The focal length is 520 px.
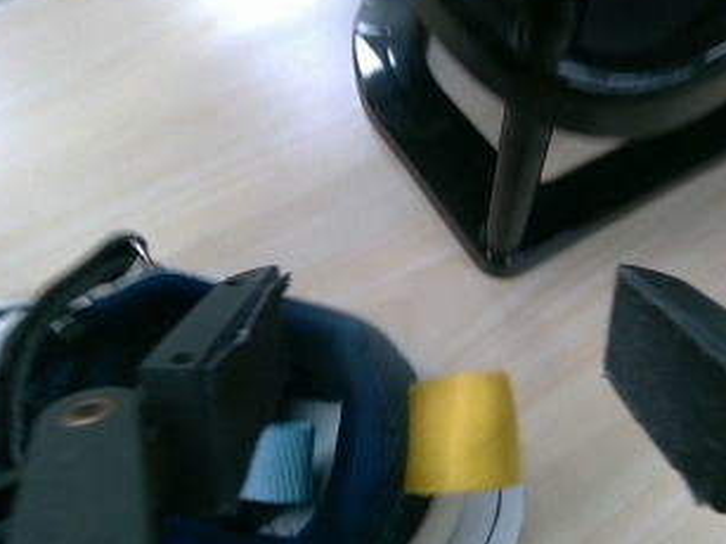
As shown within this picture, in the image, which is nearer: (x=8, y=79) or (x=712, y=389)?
(x=712, y=389)

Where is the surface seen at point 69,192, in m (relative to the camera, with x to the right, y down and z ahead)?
(-0.145, -0.039, 0.263)

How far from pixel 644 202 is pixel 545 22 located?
135 mm

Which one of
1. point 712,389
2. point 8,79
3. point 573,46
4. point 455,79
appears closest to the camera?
point 712,389

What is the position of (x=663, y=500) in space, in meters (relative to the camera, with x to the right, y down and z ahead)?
(0.105, 0.080, 0.171)

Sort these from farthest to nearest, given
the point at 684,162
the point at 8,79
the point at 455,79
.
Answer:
the point at 8,79 → the point at 455,79 → the point at 684,162

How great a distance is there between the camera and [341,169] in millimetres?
253

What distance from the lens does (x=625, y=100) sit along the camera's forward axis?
0.128m

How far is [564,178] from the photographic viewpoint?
0.734 ft

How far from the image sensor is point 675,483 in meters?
0.173

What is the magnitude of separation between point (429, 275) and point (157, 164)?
151 millimetres

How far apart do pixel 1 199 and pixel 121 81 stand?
9.1cm

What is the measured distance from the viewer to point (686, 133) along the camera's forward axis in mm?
229

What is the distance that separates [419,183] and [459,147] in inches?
0.99

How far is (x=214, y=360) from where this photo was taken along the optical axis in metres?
0.070

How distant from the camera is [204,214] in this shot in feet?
0.814

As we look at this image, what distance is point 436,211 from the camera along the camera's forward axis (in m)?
0.234

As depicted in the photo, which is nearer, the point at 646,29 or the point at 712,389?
the point at 712,389

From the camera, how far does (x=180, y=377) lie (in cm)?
6.8

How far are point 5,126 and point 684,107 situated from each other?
12.78 inches

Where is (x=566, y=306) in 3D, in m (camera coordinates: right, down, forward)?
(0.085, 0.014, 0.208)

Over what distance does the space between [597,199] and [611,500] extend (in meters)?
0.121
